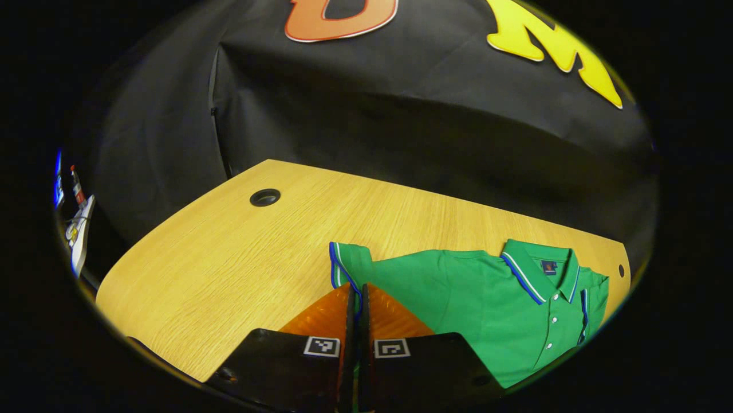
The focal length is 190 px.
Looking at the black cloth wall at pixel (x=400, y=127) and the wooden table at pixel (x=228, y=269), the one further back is the black cloth wall.
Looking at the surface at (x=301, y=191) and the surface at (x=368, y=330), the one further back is the surface at (x=301, y=191).
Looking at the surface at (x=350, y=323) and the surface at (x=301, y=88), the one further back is the surface at (x=301, y=88).
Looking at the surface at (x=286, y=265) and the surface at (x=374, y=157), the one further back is the surface at (x=374, y=157).
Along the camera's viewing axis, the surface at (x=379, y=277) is 16.7 cm out.
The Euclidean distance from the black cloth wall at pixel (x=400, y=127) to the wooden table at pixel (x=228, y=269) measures 37.0 cm.
